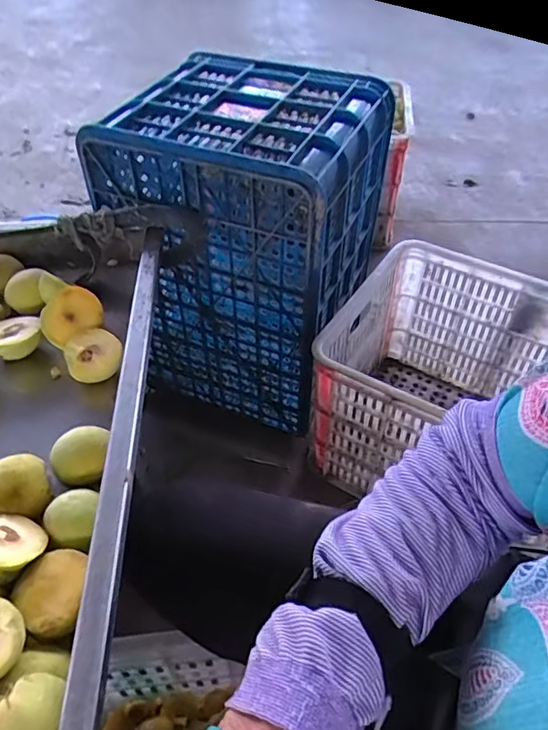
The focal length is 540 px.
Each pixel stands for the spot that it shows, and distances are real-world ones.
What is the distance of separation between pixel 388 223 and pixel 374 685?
1.036 m

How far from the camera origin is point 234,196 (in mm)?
651

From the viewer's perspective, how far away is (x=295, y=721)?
23.1 centimetres

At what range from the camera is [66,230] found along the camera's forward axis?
2.068ft

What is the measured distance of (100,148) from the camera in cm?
67.6

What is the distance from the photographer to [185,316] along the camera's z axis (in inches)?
32.98

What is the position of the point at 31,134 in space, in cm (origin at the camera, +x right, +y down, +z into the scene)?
(-70.5, -67.2, 155.9)

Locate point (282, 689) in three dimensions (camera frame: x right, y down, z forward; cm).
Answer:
(0.4, 14.9, 24.5)

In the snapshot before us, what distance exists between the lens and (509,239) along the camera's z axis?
1230mm

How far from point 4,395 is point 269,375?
1.339 ft

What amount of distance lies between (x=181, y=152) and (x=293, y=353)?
32.2 cm

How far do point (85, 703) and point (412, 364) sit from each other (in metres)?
0.837

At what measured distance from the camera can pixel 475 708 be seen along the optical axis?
0.265 m

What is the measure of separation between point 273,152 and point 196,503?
1.371 ft

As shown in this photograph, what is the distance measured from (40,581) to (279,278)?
460 millimetres

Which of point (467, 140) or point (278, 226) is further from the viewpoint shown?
point (467, 140)

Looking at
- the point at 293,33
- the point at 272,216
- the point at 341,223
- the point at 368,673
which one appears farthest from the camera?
the point at 293,33

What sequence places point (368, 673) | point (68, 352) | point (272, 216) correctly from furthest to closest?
point (272, 216)
point (68, 352)
point (368, 673)

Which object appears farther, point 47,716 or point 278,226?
point 278,226

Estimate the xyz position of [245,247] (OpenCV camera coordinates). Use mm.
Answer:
(-37, -154, 702)

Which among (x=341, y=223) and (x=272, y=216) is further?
(x=341, y=223)

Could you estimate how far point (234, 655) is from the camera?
0.461 meters

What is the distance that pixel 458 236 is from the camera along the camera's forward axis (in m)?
1.278
